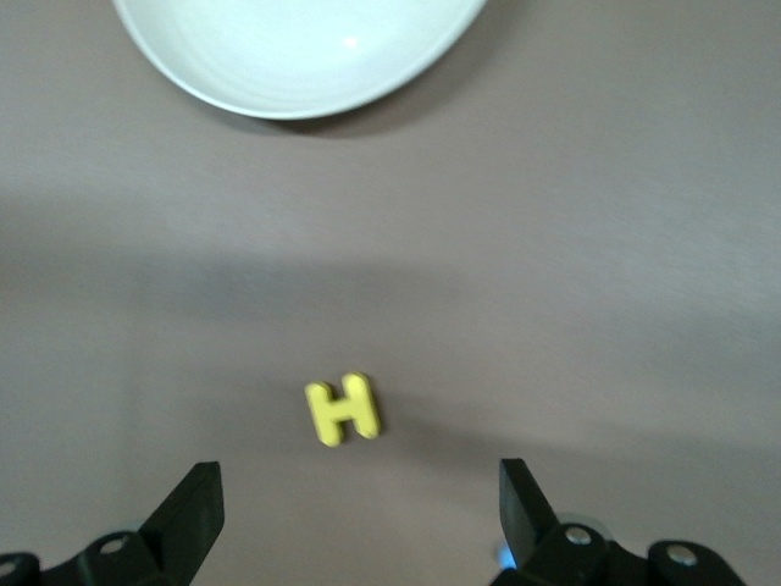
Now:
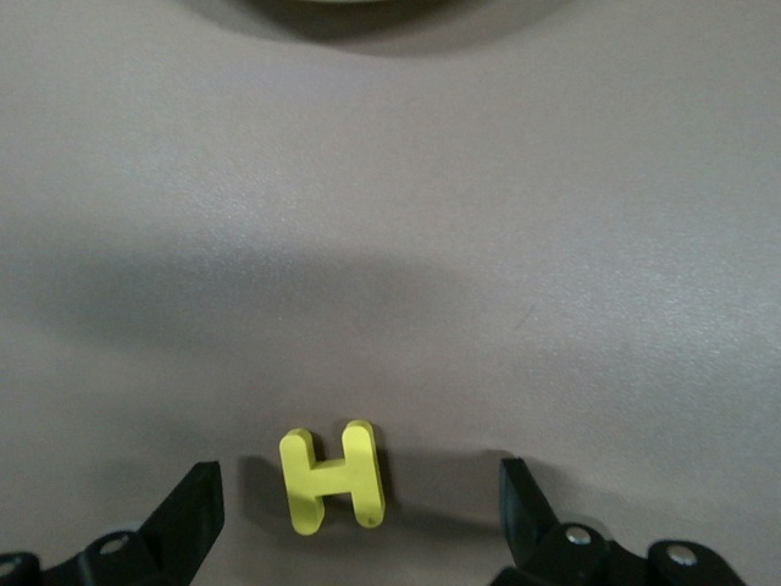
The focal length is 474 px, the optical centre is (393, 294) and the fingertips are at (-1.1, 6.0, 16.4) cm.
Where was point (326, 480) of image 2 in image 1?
[338, 412]
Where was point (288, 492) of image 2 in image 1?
[315, 420]
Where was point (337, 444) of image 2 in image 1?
[345, 388]
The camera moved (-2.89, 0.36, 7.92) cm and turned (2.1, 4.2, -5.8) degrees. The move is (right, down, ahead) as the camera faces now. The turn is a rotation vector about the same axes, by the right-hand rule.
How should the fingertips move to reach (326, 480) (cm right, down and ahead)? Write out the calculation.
In image 1: (338, 412)
Lens distortion: small
With the camera's turn undone = (338, 412) rotated by (-2.1, -4.2, 5.8) degrees = (289, 424)
Parallax in y = 424 - 480 = -56 px
Pixels from centre = 424 - 294 = 130 px
Depth = (focal length * move down - pixels from centre * move ahead) / parallax = (474 * 0.36 - 130 * 7.92) / (-56) = (170.64 - 1029.6) / (-56) = -858.96 / (-56) = 15.3 cm
Right of the camera = (x - centre x) * depth / focal length = (326 - 393) * 15.3 / 474 = -2.2 cm
Down from the camera = (y - centre y) * depth / focal length = (480 - 294) * 15.3 / 474 = 6.0 cm
From the fingertips = (right, down, depth) - fingertips = (-2.2, 6.0, 15.3) - (-1.1, 6.0, 16.4) = (-1.1, 0.0, -1.1) cm
Would closing now pinch that exact spot? yes
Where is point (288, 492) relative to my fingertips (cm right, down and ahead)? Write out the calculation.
In image 1: (315, 420)
Lens distortion: small
With the camera's turn undone = (315, 420) rotated by (-2.1, -4.2, 5.8) degrees = (264, 430)
Parallax in y = 430 - 492 = -62 px
Pixels from centre = 430 - 294 = 136 px
Depth = (focal length * move down - pixels from centre * move ahead) / parallax = (474 * 0.36 - 136 * 7.92) / (-62) = (170.64 - 1077.12) / (-62) = -906.48 / (-62) = 14.6 cm
Right of the camera = (x - centre x) * depth / focal length = (288 - 393) * 14.6 / 474 = -3.2 cm
Down from the camera = (y - centre y) * depth / focal length = (492 - 294) * 14.6 / 474 = 6.1 cm
From the fingertips = (right, down, depth) - fingertips = (-3.2, 6.1, 14.6) - (-1.1, 6.0, 16.4) = (-2.1, 0.1, -1.8) cm
Would closing now pinch that exact spot? maybe
